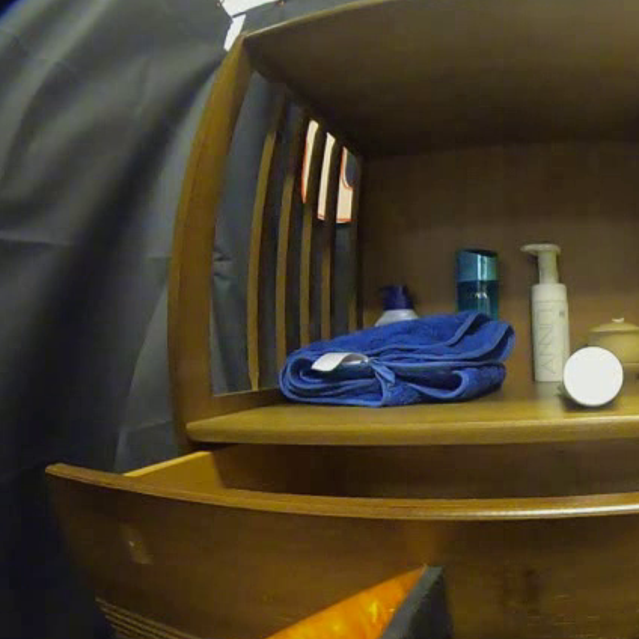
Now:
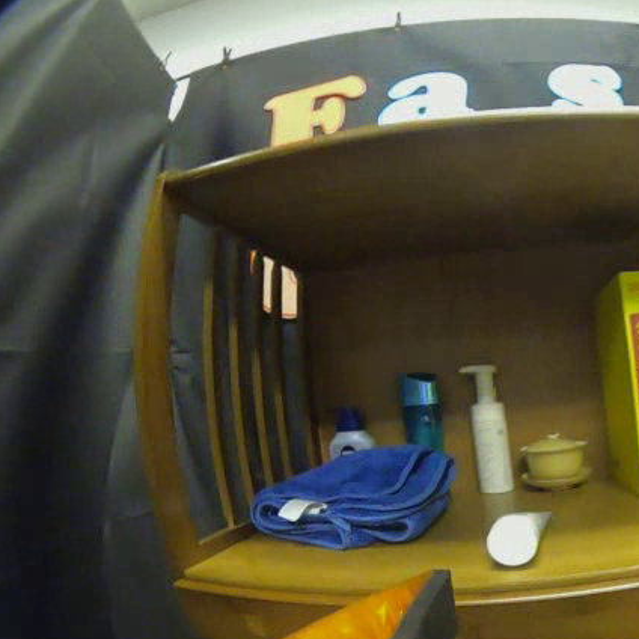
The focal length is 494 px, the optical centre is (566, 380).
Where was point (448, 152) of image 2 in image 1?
[528, 14]
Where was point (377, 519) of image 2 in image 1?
[428, 367]
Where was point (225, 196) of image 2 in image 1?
[296, 52]
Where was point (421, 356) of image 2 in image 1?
[481, 237]
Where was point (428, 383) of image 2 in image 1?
[488, 259]
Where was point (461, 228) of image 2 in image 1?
[534, 108]
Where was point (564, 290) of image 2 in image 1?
[633, 182]
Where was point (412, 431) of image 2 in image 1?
[467, 304]
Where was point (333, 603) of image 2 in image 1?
[365, 443]
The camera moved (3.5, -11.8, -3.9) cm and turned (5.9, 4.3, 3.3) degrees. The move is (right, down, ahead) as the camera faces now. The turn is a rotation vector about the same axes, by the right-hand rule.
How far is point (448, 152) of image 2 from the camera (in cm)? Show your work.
In image 1: (528, 14)
Lens distortion: too large to triangulate
Depth by eye ≈ 43.5 cm
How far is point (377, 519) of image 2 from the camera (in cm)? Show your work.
In image 1: (428, 367)
Lens distortion: too large to triangulate
Depth by eye ≈ 45.0 cm
